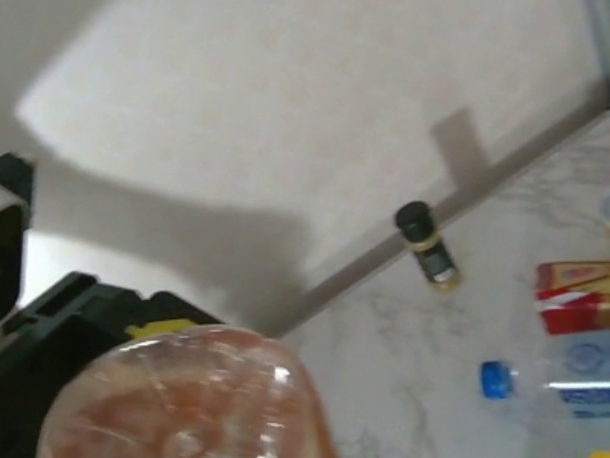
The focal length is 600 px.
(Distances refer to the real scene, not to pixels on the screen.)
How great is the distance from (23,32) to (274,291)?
42.5cm

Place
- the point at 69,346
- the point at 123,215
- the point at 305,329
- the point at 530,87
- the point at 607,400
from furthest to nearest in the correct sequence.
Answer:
the point at 530,87
the point at 305,329
the point at 123,215
the point at 607,400
the point at 69,346

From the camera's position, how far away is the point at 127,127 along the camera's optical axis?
653 mm

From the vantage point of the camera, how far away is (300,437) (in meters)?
0.105

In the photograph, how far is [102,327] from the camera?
174mm

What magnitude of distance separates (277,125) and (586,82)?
0.457m

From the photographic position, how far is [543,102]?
0.845 meters

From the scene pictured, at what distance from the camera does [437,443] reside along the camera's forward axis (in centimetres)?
52.2

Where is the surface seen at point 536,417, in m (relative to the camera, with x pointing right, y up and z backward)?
(0.192, -0.157, -0.499)

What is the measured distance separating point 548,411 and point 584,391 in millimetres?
60

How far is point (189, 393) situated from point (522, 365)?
487 mm

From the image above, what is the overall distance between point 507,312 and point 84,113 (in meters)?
0.484

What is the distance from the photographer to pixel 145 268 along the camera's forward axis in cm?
72.2

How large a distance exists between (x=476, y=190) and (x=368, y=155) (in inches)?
7.30

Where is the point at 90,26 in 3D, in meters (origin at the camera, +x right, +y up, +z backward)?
(-0.217, 0.205, -0.602)

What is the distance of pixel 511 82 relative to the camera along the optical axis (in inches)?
32.12

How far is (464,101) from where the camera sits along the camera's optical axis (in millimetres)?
799

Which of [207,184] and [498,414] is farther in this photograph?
[207,184]

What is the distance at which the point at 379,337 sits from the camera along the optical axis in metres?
0.664

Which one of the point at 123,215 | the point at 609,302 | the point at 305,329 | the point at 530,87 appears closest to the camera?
the point at 609,302

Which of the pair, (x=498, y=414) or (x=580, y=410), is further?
(x=498, y=414)

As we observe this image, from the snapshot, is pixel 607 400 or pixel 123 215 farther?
pixel 123 215

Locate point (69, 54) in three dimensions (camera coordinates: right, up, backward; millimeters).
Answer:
(-240, 178, -604)
